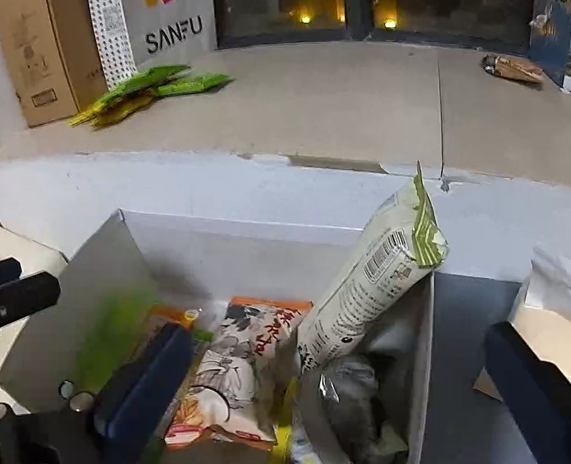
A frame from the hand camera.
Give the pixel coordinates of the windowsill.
column 341, row 100
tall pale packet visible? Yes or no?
Yes
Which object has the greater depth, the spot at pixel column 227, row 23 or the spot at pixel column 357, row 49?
It would be the spot at pixel column 227, row 23.
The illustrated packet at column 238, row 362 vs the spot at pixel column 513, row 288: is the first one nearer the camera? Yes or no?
Yes
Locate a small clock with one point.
I don't see the small clock anywhere in the frame.
